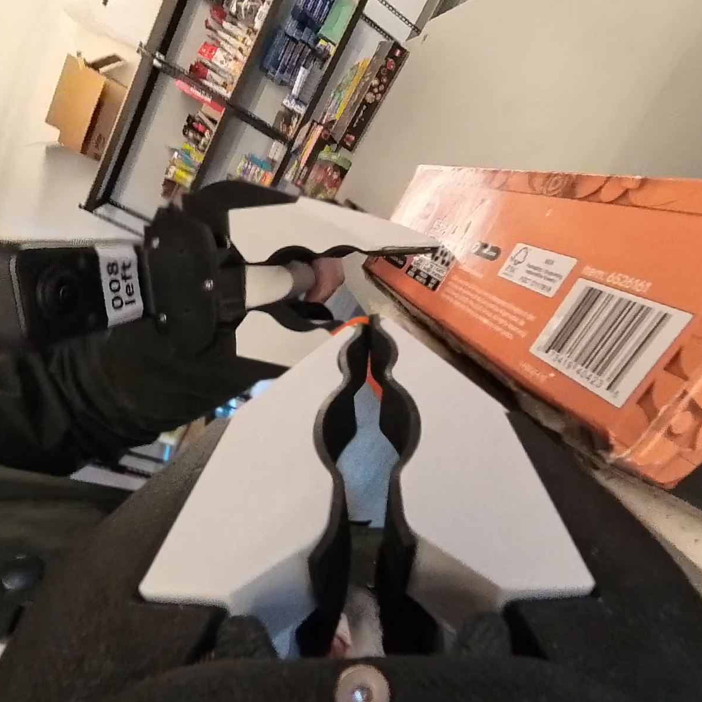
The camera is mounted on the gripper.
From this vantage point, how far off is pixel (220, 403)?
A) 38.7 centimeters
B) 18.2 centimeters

A

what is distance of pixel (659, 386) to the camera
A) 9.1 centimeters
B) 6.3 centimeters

A

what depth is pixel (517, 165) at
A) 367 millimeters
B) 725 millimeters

B

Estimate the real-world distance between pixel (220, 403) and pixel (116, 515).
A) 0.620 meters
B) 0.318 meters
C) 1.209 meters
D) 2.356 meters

B

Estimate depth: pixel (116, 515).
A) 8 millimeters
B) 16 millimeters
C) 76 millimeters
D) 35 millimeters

C

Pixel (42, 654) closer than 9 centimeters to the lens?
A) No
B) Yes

B

